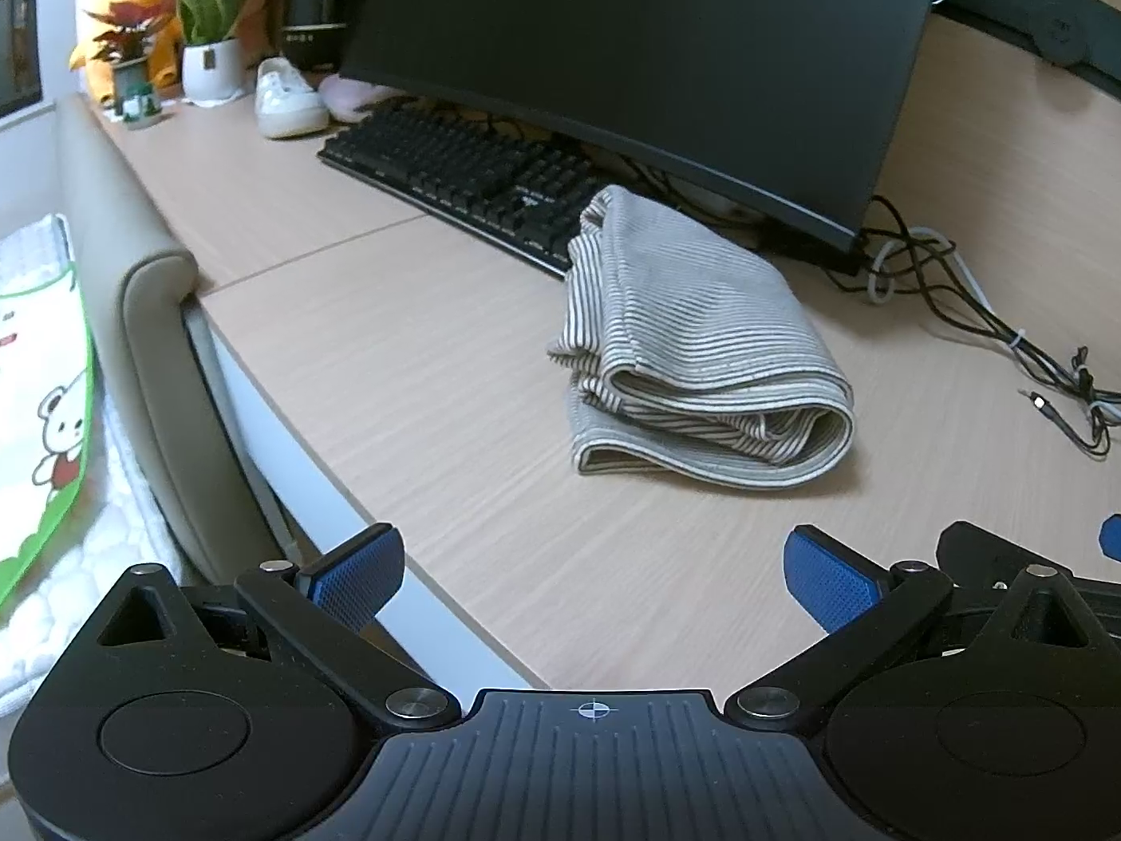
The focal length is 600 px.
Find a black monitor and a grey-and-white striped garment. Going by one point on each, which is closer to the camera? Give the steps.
Black monitor: pixel (720, 21), depth ≈ 39.1 cm
Grey-and-white striped garment: pixel (702, 371), depth ≈ 30.9 cm
Depths: 30.9 < 39.1
Closer to the camera: grey-and-white striped garment
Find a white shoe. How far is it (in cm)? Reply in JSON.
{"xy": [290, 108], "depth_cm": 70.6}
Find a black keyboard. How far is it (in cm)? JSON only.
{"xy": [520, 195], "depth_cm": 52.4}
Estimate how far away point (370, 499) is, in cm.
28.7
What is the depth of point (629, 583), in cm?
27.0
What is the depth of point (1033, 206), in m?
0.44
